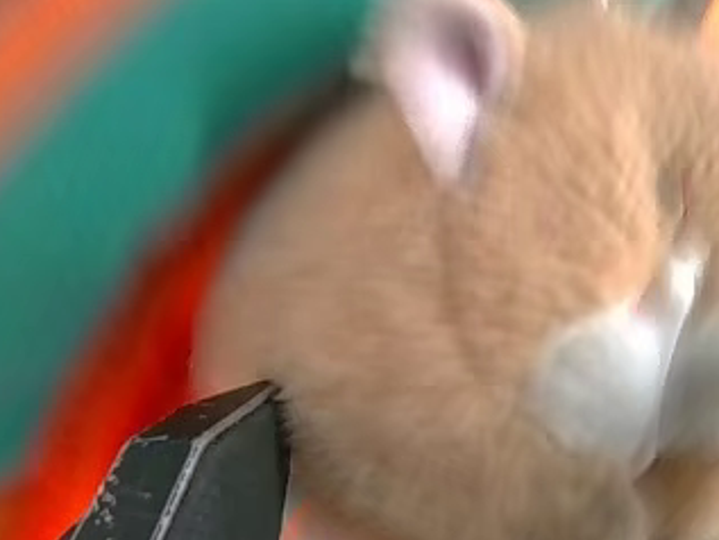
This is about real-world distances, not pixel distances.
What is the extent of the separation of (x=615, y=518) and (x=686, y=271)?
0.094 feet

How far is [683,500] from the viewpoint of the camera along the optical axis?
0.341 feet

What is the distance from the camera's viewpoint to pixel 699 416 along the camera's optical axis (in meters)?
0.097

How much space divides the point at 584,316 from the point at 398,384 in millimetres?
20

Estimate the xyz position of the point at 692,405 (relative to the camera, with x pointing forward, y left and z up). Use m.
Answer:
(0.096, -0.038, -0.015)

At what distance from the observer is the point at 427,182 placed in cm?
9.8

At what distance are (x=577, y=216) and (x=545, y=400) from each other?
0.019m

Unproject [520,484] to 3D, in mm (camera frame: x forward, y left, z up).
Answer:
(91, -17, -23)

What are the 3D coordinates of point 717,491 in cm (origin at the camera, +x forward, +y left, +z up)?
(10.4, -4.4, -2.7)

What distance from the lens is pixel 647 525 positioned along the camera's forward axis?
10.1cm

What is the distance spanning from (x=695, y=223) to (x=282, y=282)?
4.6 centimetres

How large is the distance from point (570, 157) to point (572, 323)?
18 mm

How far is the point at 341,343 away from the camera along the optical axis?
3.76 inches

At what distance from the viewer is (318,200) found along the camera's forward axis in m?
0.104

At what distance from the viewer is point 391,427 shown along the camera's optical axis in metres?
0.092

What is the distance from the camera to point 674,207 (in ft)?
0.310

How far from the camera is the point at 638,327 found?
0.089 m
